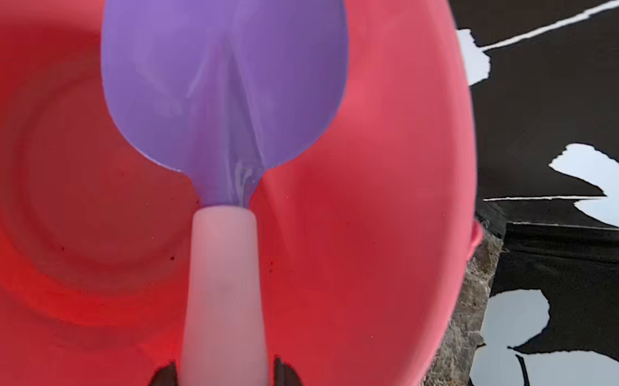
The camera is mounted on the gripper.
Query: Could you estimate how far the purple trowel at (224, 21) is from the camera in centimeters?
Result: 9.7
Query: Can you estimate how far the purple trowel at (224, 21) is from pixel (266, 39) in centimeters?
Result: 1.2
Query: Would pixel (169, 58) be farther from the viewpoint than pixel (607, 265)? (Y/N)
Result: N
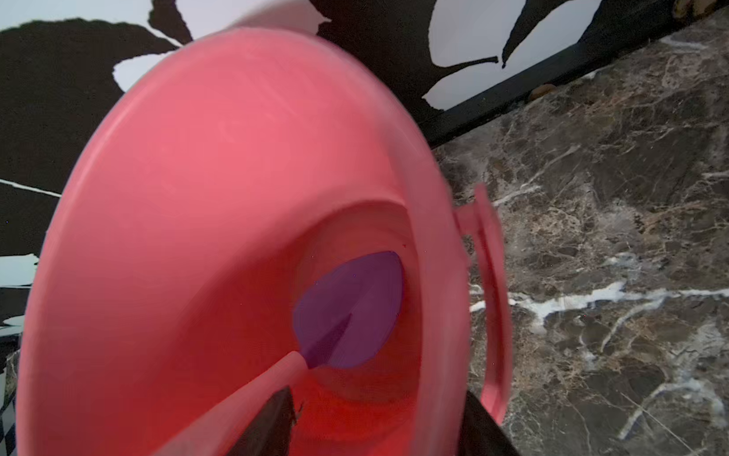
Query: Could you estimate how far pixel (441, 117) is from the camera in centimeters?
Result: 29.5
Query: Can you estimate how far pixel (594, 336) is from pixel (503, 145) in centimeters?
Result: 14.5
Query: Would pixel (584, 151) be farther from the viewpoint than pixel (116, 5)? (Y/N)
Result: Y
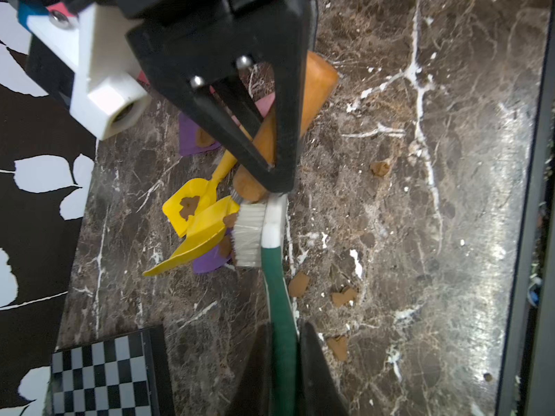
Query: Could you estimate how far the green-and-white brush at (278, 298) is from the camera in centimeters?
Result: 9.8
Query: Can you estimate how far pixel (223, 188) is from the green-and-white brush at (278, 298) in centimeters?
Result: 28.4
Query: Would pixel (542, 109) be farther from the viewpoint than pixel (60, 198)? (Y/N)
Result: N
